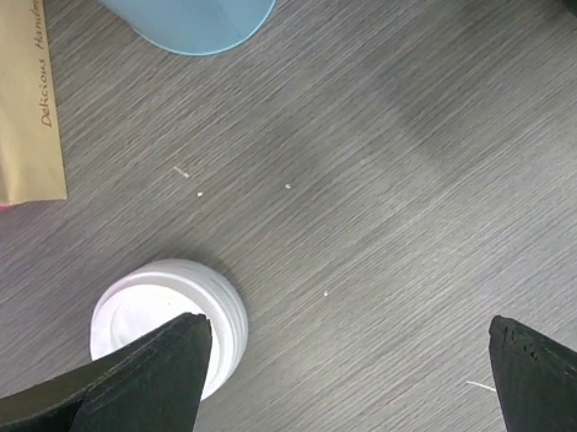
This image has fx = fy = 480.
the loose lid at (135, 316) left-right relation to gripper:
Left
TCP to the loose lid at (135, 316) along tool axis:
7.5 cm
